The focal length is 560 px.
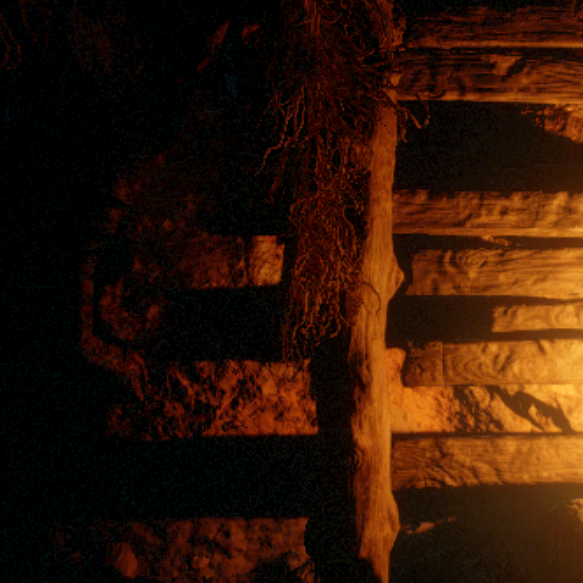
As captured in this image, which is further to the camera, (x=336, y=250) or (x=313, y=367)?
(x=313, y=367)

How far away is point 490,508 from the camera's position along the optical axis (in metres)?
3.90

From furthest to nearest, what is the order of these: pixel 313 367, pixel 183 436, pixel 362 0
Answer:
pixel 183 436 > pixel 313 367 > pixel 362 0

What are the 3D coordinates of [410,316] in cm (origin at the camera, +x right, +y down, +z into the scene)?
(73, 13, 352)

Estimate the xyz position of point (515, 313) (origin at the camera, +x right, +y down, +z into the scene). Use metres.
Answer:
(1.20, 0.10, 3.04)

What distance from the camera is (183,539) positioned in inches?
143

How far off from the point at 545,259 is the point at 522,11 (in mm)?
1310

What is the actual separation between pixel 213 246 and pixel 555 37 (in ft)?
7.13

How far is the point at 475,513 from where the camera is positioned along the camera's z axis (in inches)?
152

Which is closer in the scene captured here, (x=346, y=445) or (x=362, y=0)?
(x=362, y=0)

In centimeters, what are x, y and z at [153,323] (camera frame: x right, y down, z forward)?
(-79, 16, 335)

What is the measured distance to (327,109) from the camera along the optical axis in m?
2.30

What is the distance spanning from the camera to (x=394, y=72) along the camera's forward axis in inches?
93.9

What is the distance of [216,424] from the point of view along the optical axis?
3.51m

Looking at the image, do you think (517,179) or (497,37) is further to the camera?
(517,179)

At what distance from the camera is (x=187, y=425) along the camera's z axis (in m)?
3.49

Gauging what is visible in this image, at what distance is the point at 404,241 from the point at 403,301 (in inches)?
14.7

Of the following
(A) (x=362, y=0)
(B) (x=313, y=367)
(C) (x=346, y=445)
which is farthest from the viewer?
(B) (x=313, y=367)

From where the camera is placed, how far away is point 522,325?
10.0 feet

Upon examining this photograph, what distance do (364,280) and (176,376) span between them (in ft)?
4.65

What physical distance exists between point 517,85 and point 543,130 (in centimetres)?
36

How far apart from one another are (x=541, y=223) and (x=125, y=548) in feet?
9.70

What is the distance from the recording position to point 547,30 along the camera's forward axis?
2.72 m
